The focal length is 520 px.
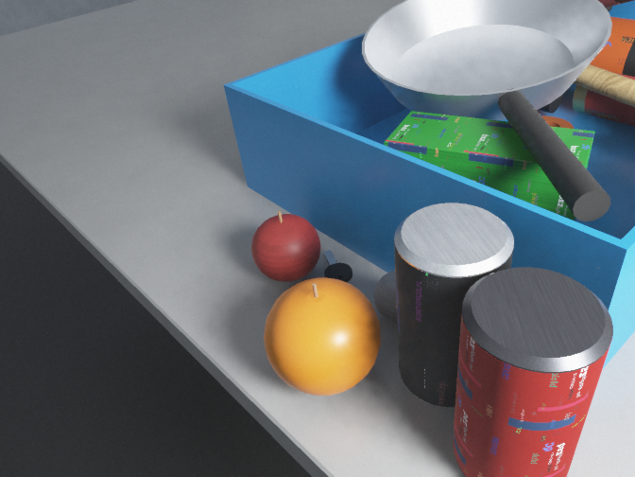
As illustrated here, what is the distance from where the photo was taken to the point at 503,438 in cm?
24.7

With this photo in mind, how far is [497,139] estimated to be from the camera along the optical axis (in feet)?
1.358

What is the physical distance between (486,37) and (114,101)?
0.601 meters

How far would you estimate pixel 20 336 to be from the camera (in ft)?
4.539

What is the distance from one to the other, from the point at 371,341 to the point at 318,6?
1106 millimetres

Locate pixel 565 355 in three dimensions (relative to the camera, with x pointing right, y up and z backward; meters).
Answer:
(0.103, -0.049, -0.211)

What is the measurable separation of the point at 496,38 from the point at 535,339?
1.499 ft

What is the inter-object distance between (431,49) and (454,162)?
0.763 feet

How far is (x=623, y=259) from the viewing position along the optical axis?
26.4 cm

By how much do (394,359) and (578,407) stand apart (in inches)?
6.17

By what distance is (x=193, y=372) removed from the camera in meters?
1.212

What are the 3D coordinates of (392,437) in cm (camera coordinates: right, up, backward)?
(4.8, -12.6, -32.4)

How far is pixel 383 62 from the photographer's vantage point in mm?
560

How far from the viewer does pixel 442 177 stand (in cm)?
34.1

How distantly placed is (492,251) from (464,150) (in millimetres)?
158

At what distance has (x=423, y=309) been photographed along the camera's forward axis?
286 mm

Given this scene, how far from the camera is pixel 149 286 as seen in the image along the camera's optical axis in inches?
18.64

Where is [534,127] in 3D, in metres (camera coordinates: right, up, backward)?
(0.160, 0.082, -0.373)
